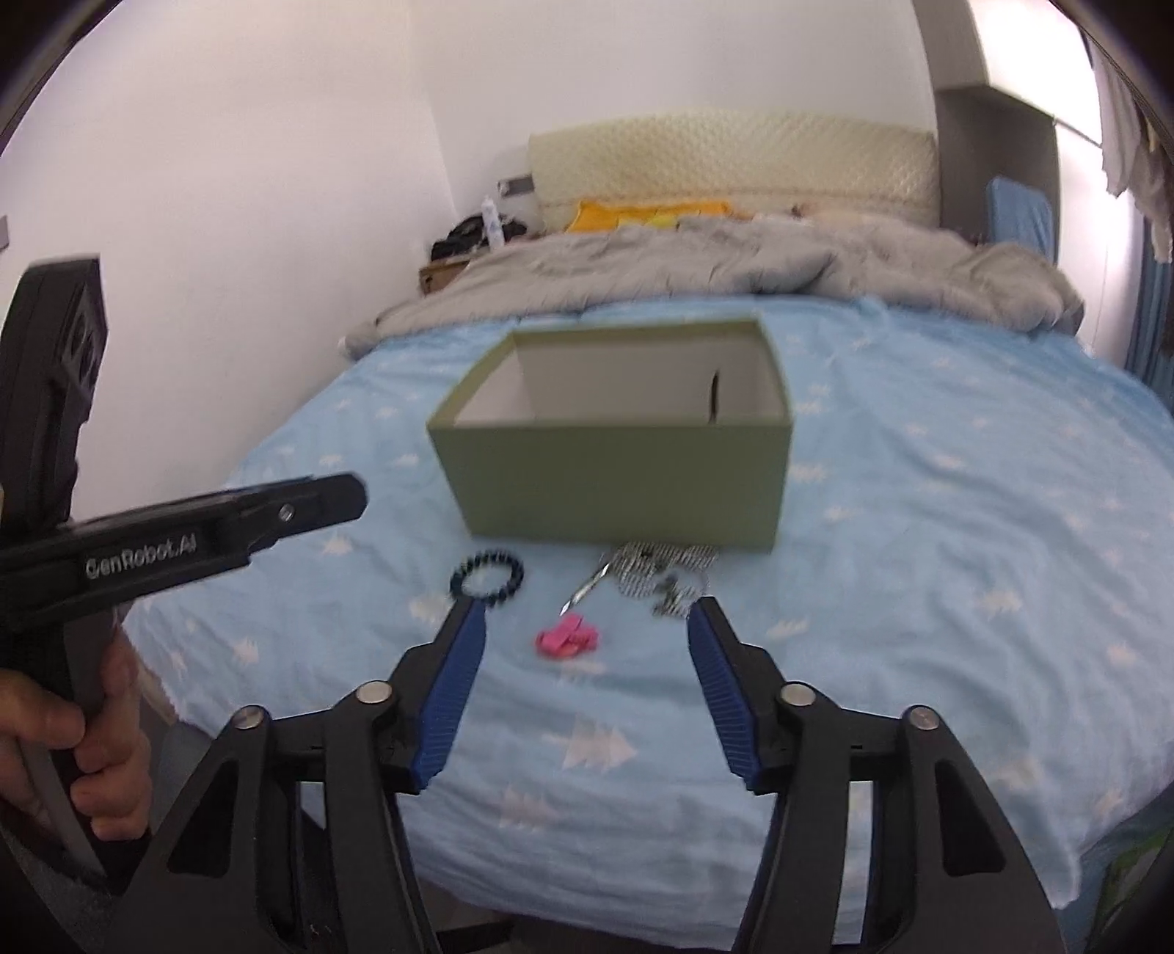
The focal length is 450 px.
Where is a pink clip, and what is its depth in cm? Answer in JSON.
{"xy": [572, 637], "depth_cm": 25.5}
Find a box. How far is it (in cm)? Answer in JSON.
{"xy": [646, 432], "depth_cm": 25.5}
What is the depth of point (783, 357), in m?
0.522
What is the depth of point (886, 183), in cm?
115.7
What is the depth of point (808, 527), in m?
0.305
